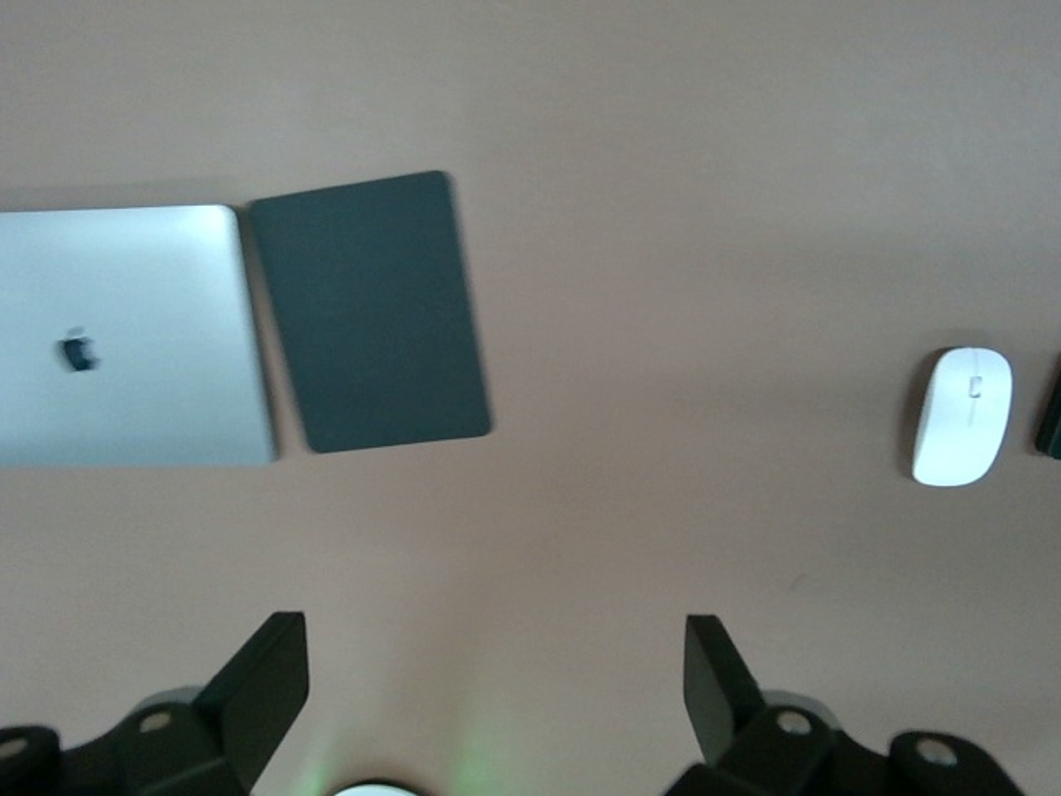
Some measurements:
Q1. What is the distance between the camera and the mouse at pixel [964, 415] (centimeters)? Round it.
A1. About 48 centimeters.

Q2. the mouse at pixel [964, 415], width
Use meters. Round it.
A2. Roughly 0.06 meters.

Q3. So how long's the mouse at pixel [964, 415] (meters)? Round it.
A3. About 0.11 meters.

